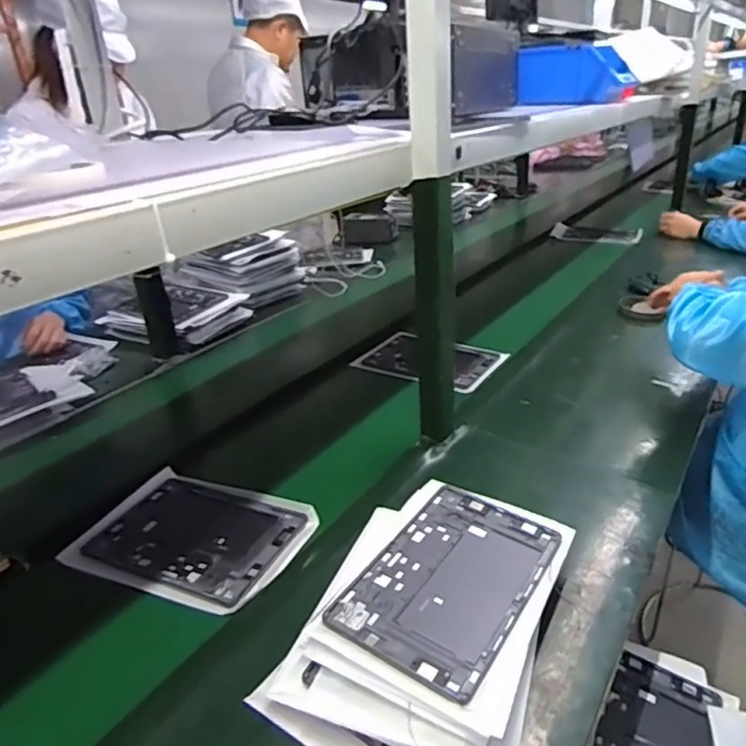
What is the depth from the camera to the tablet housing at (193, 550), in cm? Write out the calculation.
Opposite edges: (80, 553), (307, 514)
True span across the view ≈ 30.8 cm
Span in pixels = √((307 − 80)² + (553 − 514)²) = 230 px
Focal length ≈ 600 px
Distance = focal length × true span ÷ span in pixels = 600 × 30.8 ÷ 230 = 80.3 cm
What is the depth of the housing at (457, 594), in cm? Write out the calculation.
Opposite edges: (492, 502), (395, 669)
True span across the view ≈ 21.4 cm
Span in pixels = √((492 − 395)² + (669 − 502)²) = 193 px
Distance = focal length × true span ÷ span in pixels = 600 × 21.4 ÷ 193 = 66.5 cm
